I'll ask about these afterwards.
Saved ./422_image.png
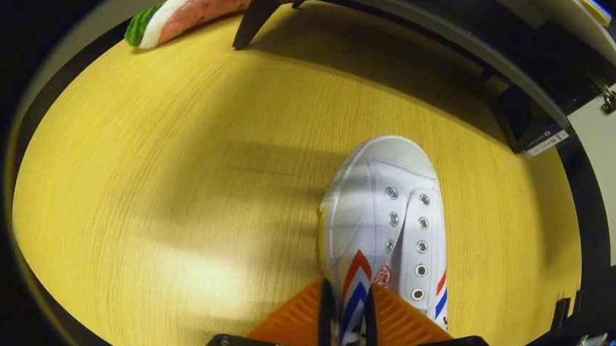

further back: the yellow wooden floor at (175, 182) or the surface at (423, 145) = surface at (423, 145)
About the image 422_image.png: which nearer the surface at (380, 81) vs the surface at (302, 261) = surface at (302, 261)
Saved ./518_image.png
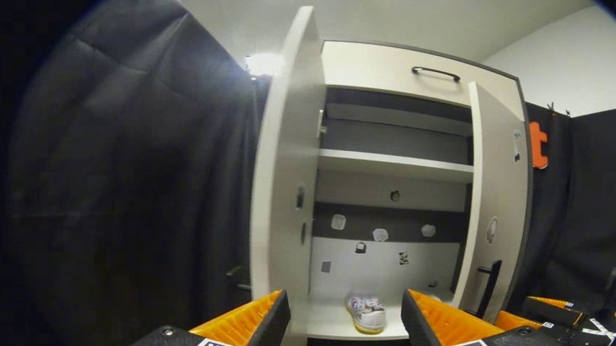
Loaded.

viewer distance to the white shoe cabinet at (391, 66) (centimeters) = 42.5
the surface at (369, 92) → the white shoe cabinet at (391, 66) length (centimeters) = 8.8
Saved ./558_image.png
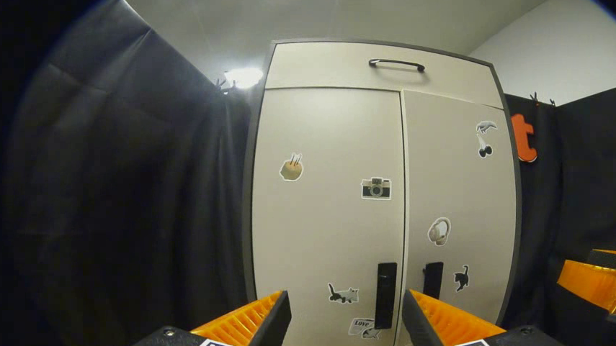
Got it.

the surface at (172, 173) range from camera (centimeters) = 62.2
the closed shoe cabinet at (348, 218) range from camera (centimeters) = 34.0
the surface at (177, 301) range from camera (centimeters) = 52.2
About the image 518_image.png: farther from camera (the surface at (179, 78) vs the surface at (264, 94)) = surface at (264, 94)
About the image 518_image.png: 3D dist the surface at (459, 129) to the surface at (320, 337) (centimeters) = 75.6
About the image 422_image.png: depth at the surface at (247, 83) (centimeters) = 22.1
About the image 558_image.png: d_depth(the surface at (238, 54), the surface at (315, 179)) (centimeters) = 90.0
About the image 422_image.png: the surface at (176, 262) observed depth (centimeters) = 13.8
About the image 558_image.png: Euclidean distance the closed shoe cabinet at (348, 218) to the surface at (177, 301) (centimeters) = 62.7
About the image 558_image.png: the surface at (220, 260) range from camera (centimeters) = 68.9
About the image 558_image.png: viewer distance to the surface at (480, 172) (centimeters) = 31.7
